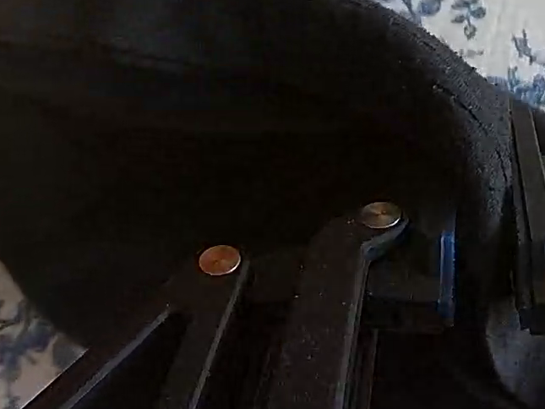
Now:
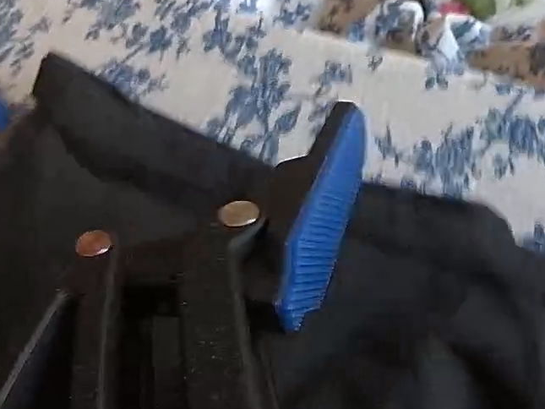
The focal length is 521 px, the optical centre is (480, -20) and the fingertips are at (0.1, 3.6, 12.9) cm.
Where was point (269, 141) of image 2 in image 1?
[413, 19]
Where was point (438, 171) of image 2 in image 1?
out of view
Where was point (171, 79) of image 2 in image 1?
out of view
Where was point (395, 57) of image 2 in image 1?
out of view
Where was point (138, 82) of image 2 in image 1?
out of view
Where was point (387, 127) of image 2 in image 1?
[523, 31]
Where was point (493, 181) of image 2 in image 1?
out of view
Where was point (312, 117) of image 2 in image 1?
[455, 6]
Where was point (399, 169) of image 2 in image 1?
[532, 68]
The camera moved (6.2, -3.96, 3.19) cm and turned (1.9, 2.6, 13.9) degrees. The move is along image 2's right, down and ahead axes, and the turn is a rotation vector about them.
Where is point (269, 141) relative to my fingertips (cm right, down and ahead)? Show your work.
In image 1: (413, 19)
Lens distortion: too large to triangulate
Depth ≈ 22.6 cm
Right of the camera ≈ -10.1 cm
Down from the camera ≈ 7.7 cm
From the fingertips = (right, down, depth) - fingertips = (-10.1, 7.7, 22.6) - (0.1, 3.6, 12.9) = (-10.2, 4.1, 9.7) cm
If I closed now, would that point be between the fingertips? no
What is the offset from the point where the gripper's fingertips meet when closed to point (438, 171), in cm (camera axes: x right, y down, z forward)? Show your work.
In image 1: out of view, so can't triangulate
Depth ≈ 22.3 cm
Right of the camera ≈ -1.9 cm
Down from the camera ≈ 8.6 cm
From the fingertips = (right, down, depth) - fingertips = (-1.9, 8.6, 22.3) - (0.1, 3.6, 12.9) = (-2.0, 5.0, 9.4) cm
If I closed now, would that point be between the fingertips? no
